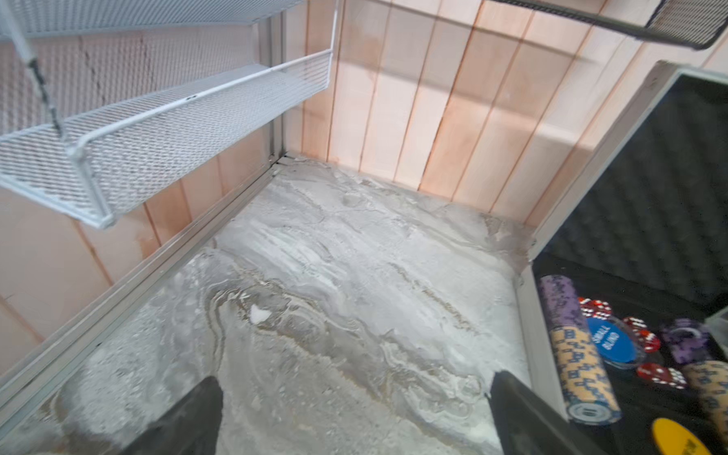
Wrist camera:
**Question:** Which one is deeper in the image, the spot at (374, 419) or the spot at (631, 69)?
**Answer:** The spot at (631, 69).

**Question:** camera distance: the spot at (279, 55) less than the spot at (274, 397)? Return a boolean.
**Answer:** False

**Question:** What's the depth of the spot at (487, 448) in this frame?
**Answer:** 21.9 cm.

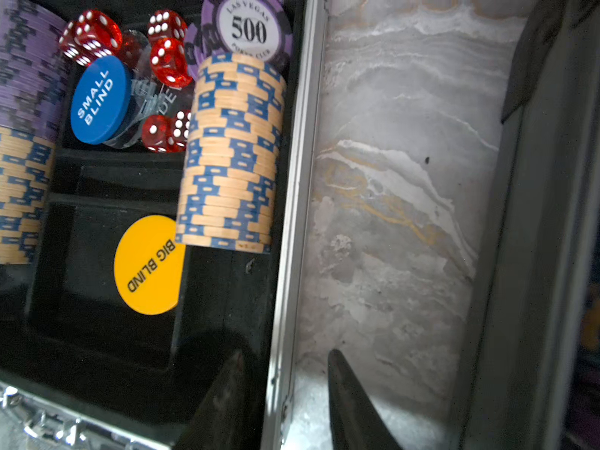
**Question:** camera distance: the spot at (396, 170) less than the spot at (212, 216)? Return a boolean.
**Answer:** False

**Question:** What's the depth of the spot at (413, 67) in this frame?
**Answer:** 12.4 cm.

